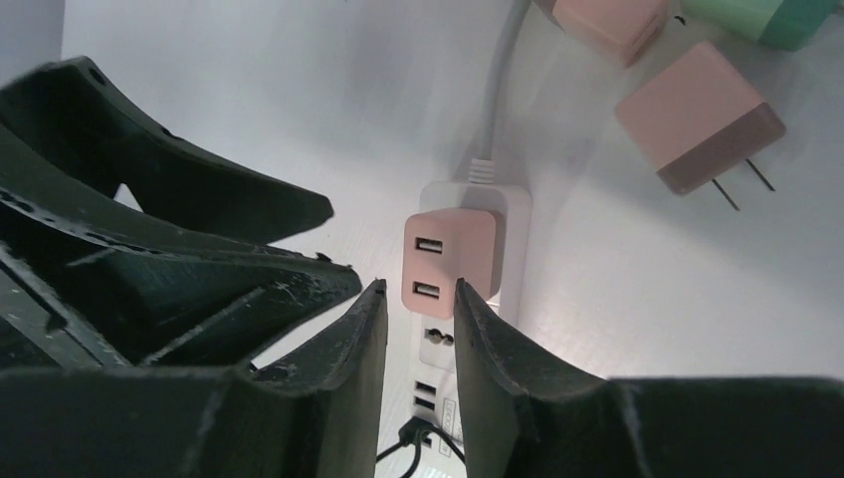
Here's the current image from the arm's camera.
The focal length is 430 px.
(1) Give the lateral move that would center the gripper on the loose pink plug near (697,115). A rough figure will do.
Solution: Right by 10 centimetres.
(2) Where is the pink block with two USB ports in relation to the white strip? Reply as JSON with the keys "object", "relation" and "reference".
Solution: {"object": "pink block with two USB ports", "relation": "on", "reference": "white power strip"}
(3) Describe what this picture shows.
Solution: A gripper's dark fingers reach toward a pink USB charger block on a white power strip, with more pink blocks and a green one lying nearby on a pale surface and another black robotic gripper or tool at the left.
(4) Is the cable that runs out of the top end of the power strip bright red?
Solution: No, that cable is white or light grey.
